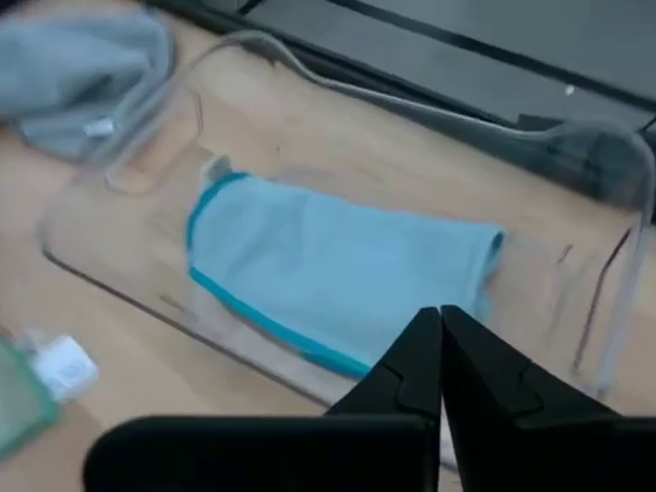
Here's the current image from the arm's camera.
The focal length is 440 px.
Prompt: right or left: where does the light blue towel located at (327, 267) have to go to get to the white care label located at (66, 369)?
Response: left

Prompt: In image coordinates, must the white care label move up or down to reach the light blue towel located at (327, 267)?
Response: up

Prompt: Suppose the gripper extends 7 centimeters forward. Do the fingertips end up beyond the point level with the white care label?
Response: no

